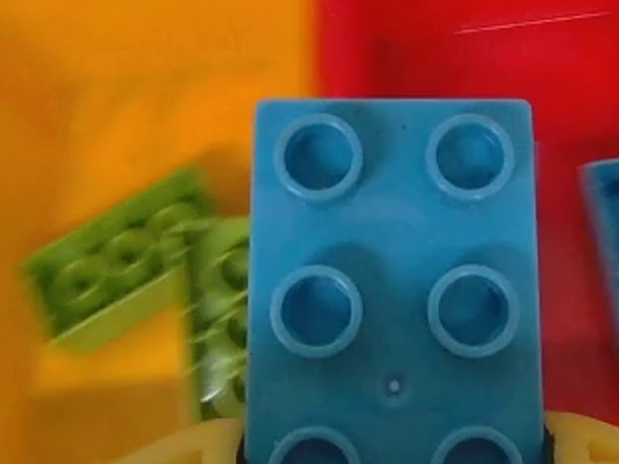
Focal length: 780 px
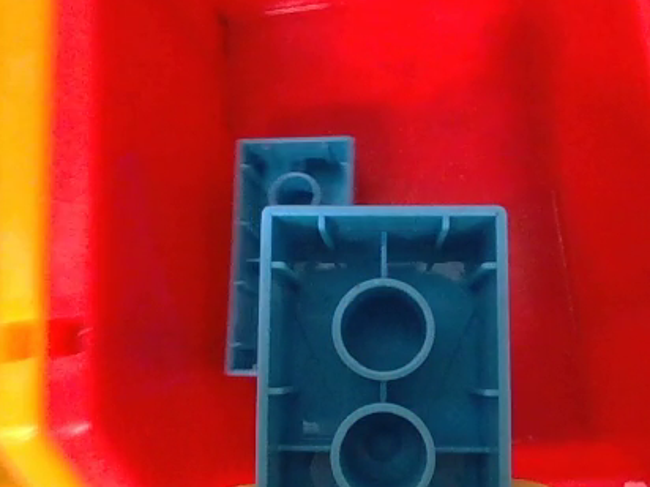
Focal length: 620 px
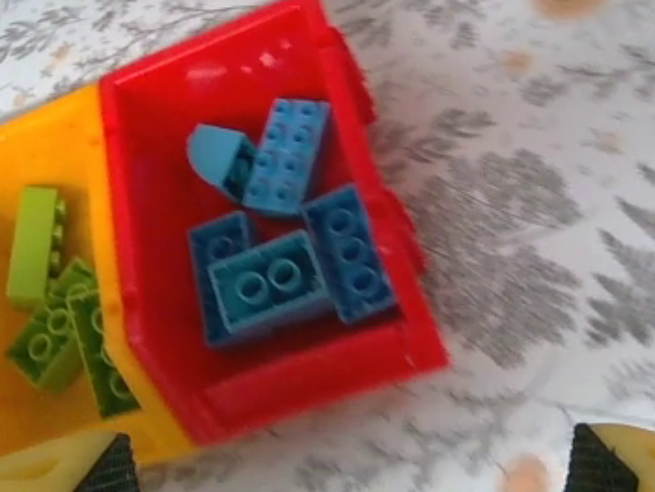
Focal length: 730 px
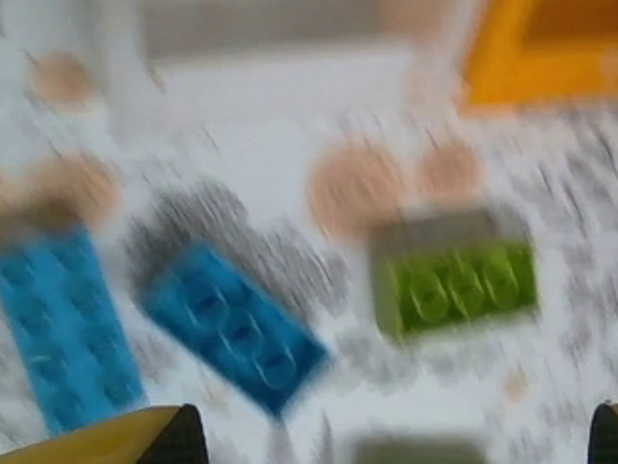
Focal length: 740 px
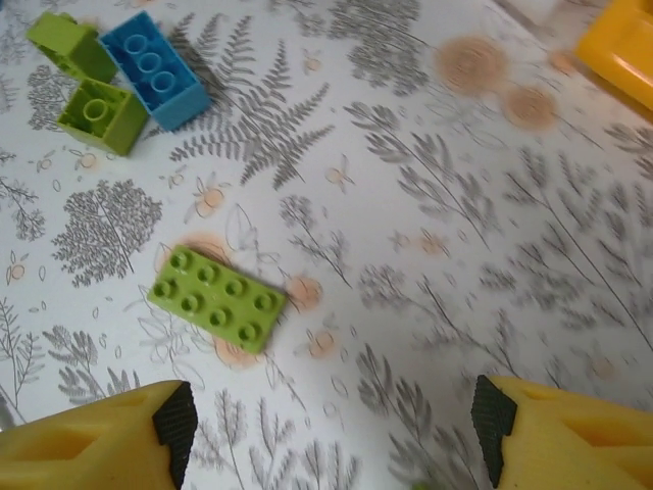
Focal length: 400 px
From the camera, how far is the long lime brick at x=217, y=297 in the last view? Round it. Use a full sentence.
Along the camera's viewing axis, the long lime brick at x=217, y=297 in the last view is 0.19 meters out.

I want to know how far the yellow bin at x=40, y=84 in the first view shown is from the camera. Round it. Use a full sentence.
The range from the camera to the yellow bin at x=40, y=84 in the first view shown is 0.28 meters.

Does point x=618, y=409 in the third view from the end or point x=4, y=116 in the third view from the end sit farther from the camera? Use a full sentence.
Of point x=618, y=409 in the third view from the end and point x=4, y=116 in the third view from the end, the one sitting further away is point x=4, y=116 in the third view from the end.

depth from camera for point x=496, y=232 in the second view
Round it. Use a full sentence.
The range from the camera to point x=496, y=232 in the second view is 0.08 meters.

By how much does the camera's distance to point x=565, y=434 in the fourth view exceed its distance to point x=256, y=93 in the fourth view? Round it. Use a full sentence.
Seen from the camera, point x=565, y=434 in the fourth view lies further off than point x=256, y=93 in the fourth view by about 0.09 meters.

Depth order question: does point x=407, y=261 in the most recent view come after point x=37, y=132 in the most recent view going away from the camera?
No

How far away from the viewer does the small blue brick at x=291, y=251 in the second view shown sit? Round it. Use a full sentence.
The camera is separated from the small blue brick at x=291, y=251 in the second view shown by 0.09 meters.

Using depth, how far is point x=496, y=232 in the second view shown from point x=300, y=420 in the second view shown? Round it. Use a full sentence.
The distance separating point x=496, y=232 in the second view shown and point x=300, y=420 in the second view shown is roughly 0.04 meters.

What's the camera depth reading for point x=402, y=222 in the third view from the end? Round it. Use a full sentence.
The z-distance from the camera to point x=402, y=222 in the third view from the end is 0.30 meters.

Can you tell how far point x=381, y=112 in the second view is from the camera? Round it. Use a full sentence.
The distance from the camera to point x=381, y=112 in the second view comes out to 0.19 meters.

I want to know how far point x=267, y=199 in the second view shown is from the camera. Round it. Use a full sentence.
The camera depth at point x=267, y=199 in the second view shown is 0.17 meters.

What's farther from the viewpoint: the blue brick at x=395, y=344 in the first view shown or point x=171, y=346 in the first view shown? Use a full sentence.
From the camera's viewpoint, the farther of the blue brick at x=395, y=344 in the first view shown and point x=171, y=346 in the first view shown is point x=171, y=346 in the first view shown.

